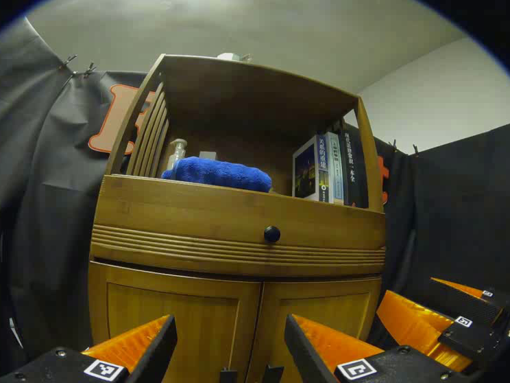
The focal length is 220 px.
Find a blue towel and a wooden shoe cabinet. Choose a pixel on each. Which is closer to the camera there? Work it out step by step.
Blue towel: pixel (218, 174), depth ~ 35.6 cm
Wooden shoe cabinet: pixel (238, 213), depth ~ 31.8 cm
Compare the depths: 31.8 < 35.6
Closer: wooden shoe cabinet
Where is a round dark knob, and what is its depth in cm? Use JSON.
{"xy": [271, 235], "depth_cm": 30.8}
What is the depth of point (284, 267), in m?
0.313
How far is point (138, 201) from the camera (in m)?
0.301
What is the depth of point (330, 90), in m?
0.472
